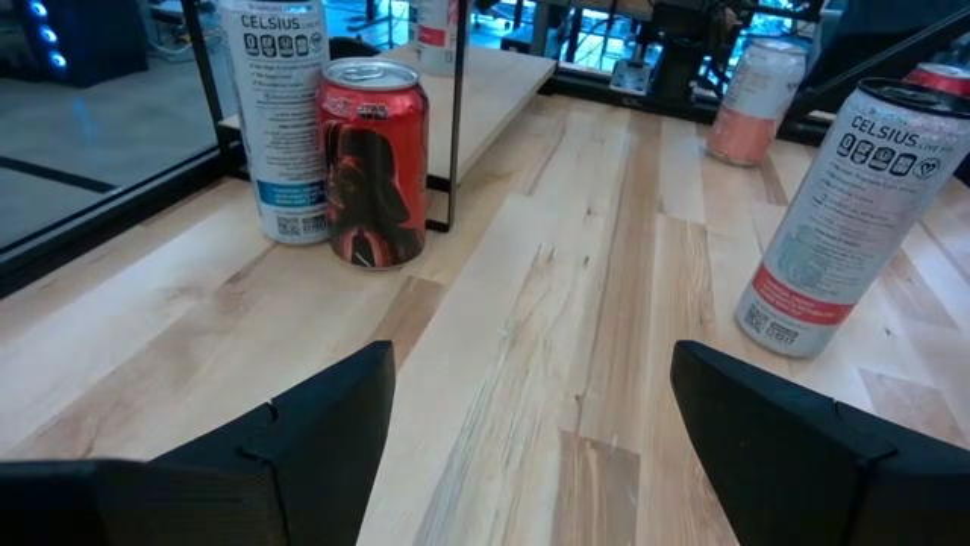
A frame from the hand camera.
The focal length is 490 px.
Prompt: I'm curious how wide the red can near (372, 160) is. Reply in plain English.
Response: The true width of the red can near (372, 160) is 5.9 centimeters.

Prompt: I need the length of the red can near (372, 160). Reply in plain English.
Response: From one end to the other, the red can near (372, 160) is roughly 13.1 centimeters.

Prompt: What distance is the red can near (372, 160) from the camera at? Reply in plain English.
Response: The estimated depth of the red can near (372, 160) from the camera is 28.1 centimeters.

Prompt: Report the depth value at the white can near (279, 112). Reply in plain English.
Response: In this image, the depth of the white can near (279, 112) is roughly 28.2 centimeters.

